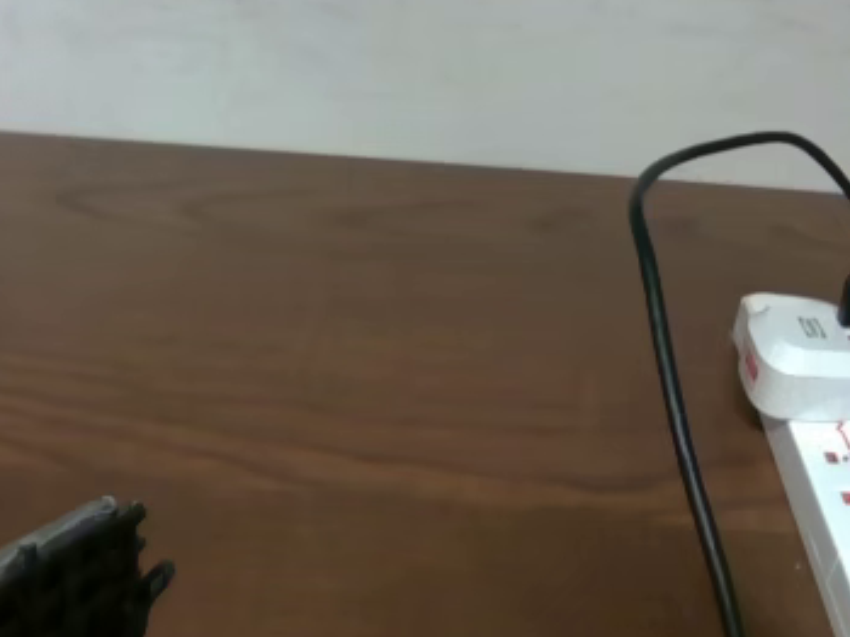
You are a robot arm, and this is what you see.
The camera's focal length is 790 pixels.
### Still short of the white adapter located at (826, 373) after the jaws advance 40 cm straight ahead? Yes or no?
No.

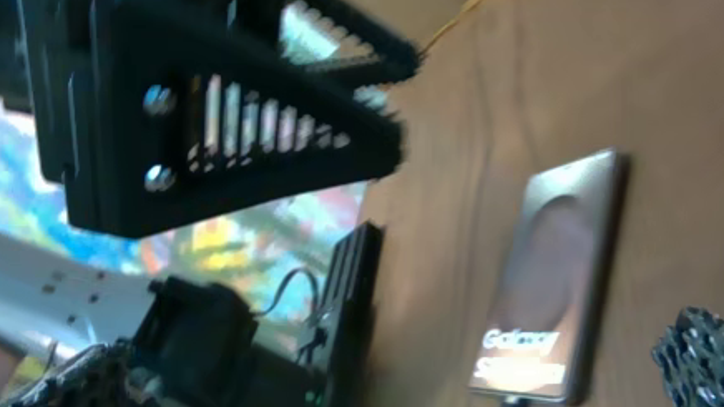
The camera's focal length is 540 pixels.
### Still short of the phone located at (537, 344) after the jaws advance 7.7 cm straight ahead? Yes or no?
Yes.

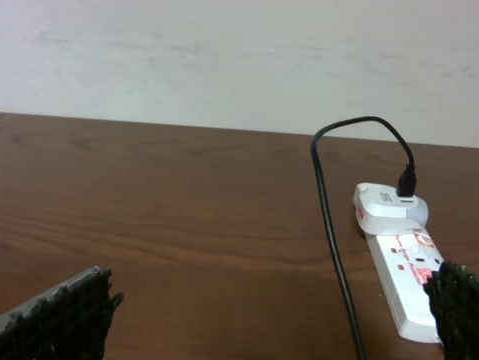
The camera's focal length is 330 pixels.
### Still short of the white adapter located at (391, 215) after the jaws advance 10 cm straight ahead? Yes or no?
Yes.

